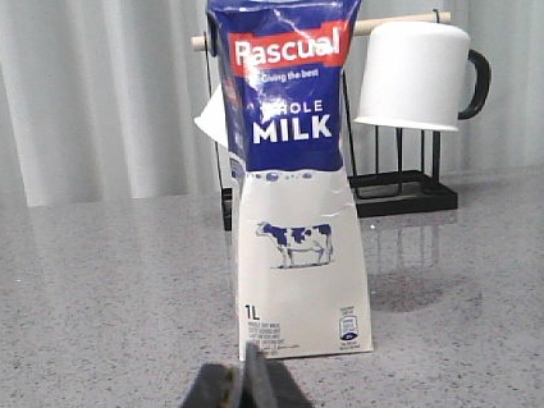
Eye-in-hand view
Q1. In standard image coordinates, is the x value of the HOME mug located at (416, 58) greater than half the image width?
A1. Yes.

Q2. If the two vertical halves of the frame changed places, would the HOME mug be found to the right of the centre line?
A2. No.

